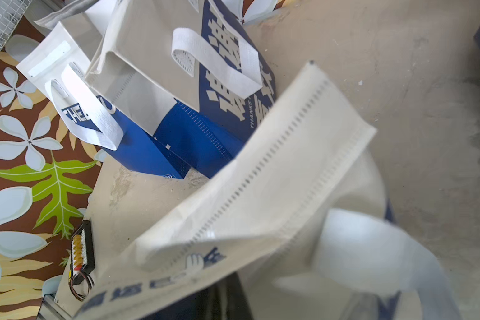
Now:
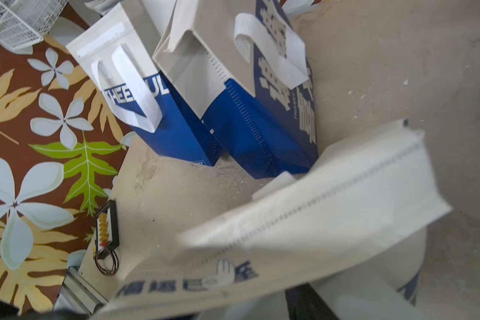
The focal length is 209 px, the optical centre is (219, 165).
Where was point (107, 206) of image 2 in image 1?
[81, 228]
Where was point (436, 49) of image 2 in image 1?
[386, 50]
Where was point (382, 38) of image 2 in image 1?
[337, 41]
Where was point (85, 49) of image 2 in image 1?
[36, 69]
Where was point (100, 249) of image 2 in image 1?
[75, 273]
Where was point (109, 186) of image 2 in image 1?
[84, 205]
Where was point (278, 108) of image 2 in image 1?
[230, 119]
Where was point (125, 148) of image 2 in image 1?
[100, 164]
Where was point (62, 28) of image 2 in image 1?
[20, 45]
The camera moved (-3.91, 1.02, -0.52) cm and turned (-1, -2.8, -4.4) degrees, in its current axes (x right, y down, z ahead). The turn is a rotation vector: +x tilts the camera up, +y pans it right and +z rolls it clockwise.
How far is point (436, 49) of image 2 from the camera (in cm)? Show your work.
Match in image 1: (386, 50)
Lens distortion: small, but non-square pixels can throw off triangulation
Estimated depth ≈ 30.9 cm
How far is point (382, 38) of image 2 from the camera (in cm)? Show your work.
Match in image 1: (337, 41)
Lens distortion: small, but non-square pixels can throw off triangulation
Estimated depth ≈ 36.0 cm
